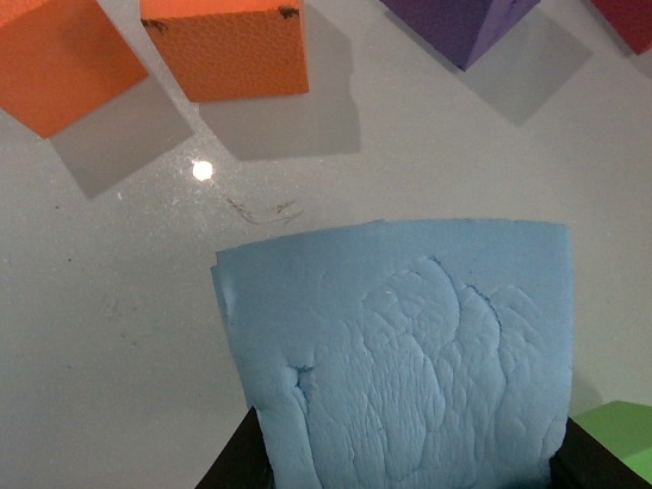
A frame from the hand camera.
Given point 494,452 and point 444,154, return the one closer to the camera.
Answer:
Point 494,452.
camera to point 403,33 distance pls
Round it.
Answer:
About 25cm.
distance from camera to point 426,407? Round it.
Answer:
About 7cm.
camera to point 422,37 distance pls
Round it.
Answer:
About 24cm.
what depth is point 6,185 at
Round it.
Answer:
About 24cm.
What's the camera's distance to point 485,252? Round it.
Answer:
About 7cm.
